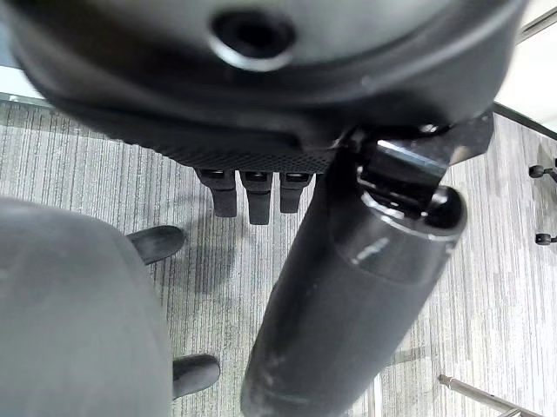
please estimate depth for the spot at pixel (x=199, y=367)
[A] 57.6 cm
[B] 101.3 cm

A

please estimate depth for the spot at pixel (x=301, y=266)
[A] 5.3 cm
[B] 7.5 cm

B

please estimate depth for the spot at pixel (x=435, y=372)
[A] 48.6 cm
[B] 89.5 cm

B

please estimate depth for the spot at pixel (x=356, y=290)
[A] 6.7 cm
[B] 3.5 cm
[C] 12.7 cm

A

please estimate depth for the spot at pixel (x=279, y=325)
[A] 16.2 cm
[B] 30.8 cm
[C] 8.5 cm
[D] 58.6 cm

C

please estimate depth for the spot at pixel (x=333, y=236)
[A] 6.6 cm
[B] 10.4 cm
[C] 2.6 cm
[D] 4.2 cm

A

